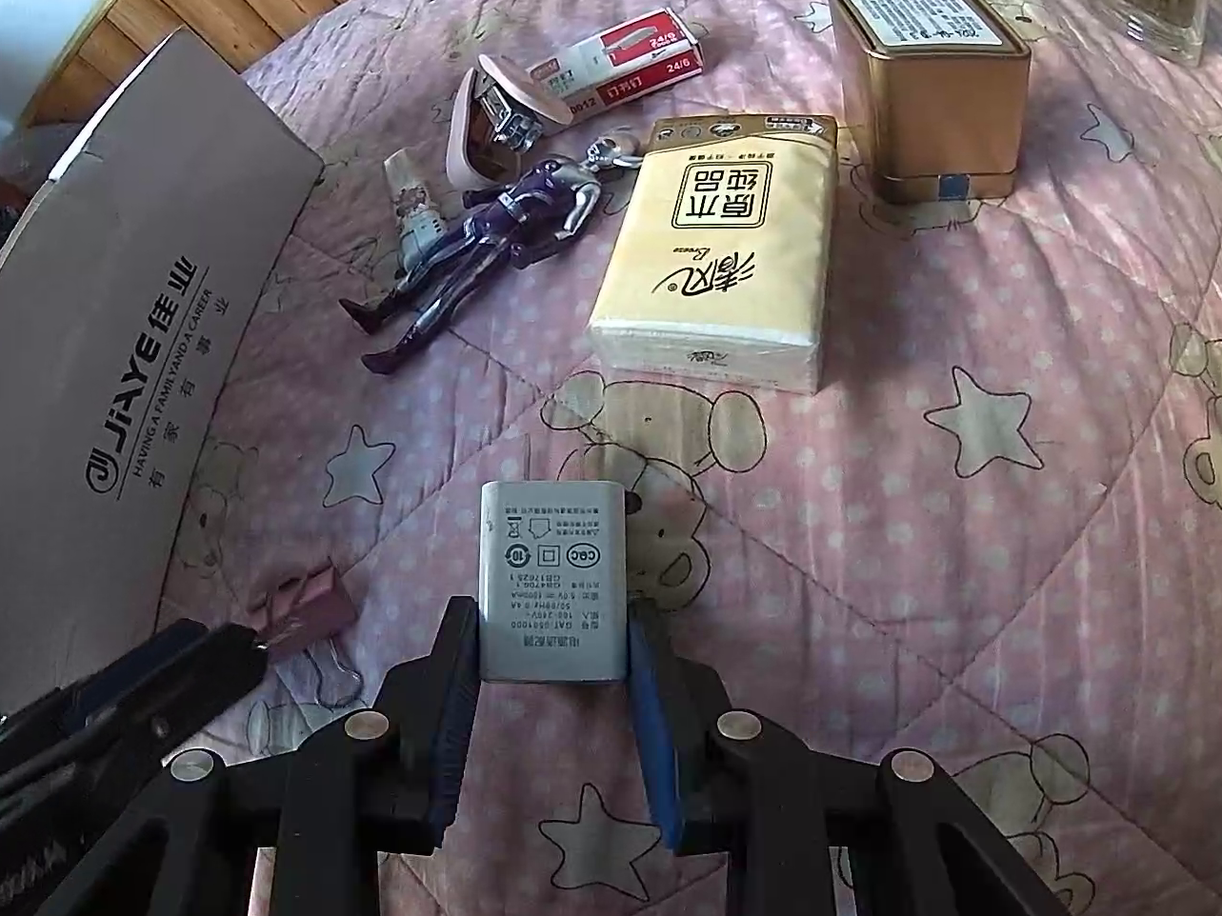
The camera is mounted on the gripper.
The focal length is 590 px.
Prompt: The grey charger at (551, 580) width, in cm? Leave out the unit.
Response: 2.9

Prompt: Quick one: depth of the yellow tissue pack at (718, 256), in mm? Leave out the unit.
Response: 119

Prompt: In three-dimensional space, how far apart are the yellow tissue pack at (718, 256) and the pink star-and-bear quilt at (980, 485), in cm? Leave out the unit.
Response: 7.7

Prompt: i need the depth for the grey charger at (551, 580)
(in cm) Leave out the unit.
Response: 11.4

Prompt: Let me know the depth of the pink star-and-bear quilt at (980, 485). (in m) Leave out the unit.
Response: 0.101

